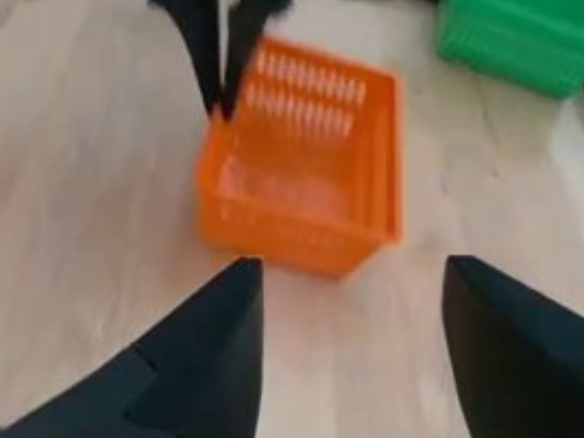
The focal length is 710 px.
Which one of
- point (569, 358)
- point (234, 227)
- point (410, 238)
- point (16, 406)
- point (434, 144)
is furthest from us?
point (434, 144)

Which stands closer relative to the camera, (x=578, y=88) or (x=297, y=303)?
(x=297, y=303)

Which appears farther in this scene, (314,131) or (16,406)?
(314,131)

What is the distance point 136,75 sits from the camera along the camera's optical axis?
1.549ft

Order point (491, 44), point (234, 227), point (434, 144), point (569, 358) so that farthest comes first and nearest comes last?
point (491, 44)
point (434, 144)
point (234, 227)
point (569, 358)

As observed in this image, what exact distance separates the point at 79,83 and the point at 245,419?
404 mm

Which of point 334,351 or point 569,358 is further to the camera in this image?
point 334,351

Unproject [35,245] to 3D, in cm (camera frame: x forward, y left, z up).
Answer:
(36.6, 13.2, -1.3)

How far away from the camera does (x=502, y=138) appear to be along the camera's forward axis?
1.803 feet

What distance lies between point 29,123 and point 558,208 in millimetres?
366

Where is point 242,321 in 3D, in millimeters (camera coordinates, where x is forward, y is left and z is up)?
(82, 6, -12)

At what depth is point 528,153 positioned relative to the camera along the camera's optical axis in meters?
0.547

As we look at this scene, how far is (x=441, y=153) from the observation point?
0.515 meters

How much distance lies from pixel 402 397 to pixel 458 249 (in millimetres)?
121

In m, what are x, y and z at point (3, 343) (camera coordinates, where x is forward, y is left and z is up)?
(0.328, 0.133, -0.057)

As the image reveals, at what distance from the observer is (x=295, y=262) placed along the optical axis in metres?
0.397

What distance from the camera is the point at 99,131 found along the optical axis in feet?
1.409

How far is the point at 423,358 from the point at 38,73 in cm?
29.4

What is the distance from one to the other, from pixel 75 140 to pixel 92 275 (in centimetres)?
9.7

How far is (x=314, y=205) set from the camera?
0.442 metres

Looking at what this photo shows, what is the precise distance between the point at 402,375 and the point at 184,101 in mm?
225

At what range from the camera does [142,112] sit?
45.1 centimetres

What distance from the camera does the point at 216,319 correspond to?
0.269ft
